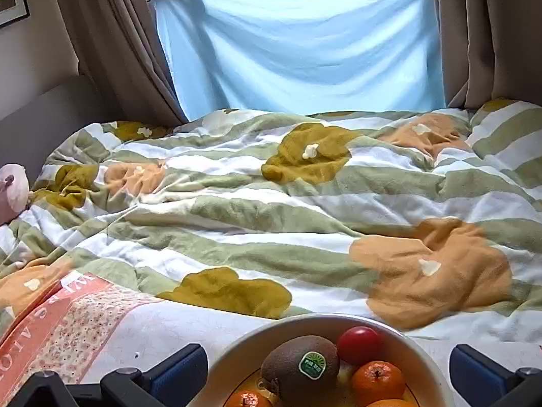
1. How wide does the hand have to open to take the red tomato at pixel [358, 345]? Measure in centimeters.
Something like 3 centimeters.
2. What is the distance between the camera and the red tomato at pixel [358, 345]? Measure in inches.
It's 11 inches away.
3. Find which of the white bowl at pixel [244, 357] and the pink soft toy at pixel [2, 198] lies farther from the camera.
The pink soft toy.
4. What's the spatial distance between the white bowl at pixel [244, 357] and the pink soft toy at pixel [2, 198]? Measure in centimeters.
112 centimeters
